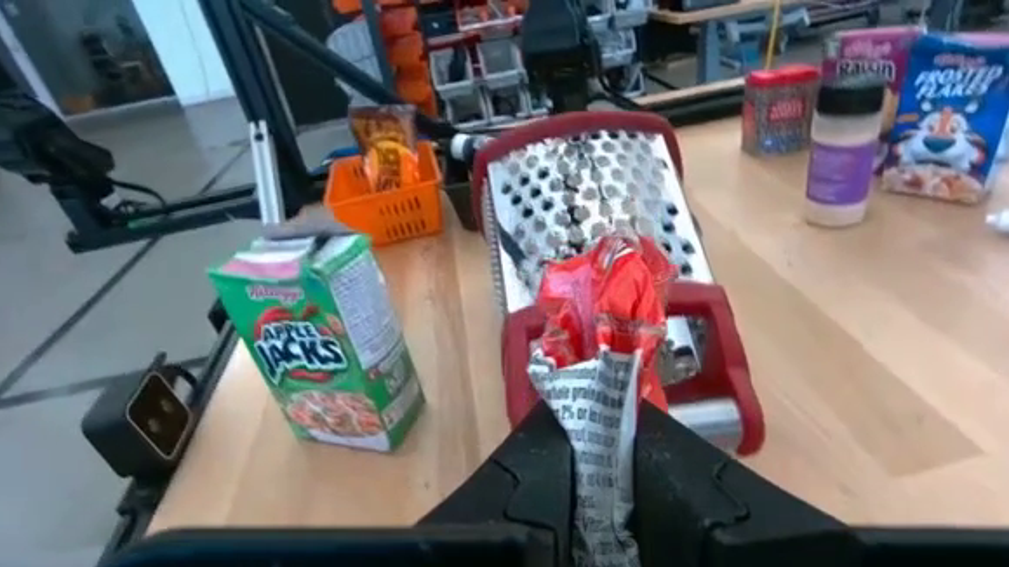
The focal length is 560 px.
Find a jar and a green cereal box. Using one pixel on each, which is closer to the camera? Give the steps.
Jar: pixel (851, 96), depth ≈ 40.7 cm
Green cereal box: pixel (298, 286), depth ≈ 27.1 cm
Depths: 27.1 < 40.7
Closer: green cereal box
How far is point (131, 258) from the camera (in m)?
3.079
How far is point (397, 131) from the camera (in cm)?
53.9
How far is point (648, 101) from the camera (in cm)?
84.0
